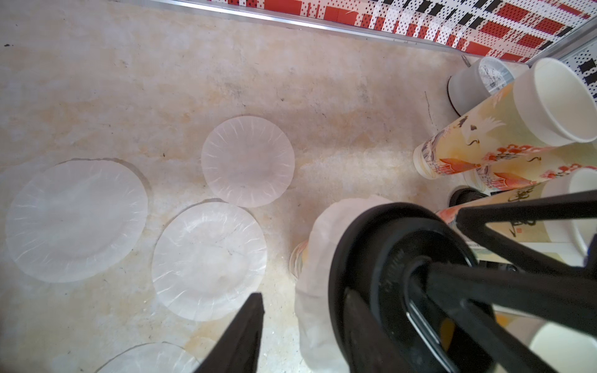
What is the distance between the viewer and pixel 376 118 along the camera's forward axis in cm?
35.9

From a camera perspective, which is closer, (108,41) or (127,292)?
(127,292)

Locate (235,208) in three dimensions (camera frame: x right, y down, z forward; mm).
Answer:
(-81, 28, 259)

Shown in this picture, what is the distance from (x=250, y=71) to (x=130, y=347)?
0.34 m

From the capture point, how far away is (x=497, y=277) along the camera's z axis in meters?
0.08

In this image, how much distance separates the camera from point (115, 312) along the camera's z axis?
8.23 inches

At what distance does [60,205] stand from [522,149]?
0.49m

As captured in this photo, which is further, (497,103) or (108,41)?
(108,41)

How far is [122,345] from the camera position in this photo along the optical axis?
205 millimetres

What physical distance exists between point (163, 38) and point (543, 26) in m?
0.78

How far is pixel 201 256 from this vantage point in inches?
9.43

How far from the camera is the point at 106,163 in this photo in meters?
0.23

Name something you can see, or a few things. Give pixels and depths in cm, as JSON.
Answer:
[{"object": "black lid", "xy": [400, 258], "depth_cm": 9.9}]

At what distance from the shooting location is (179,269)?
230mm

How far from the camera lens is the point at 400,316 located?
0.300ft

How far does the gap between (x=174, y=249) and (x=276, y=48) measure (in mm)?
312

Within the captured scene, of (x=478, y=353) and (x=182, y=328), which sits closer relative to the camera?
(x=478, y=353)

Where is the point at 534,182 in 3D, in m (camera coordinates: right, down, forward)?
(0.330, -0.002, 0.297)
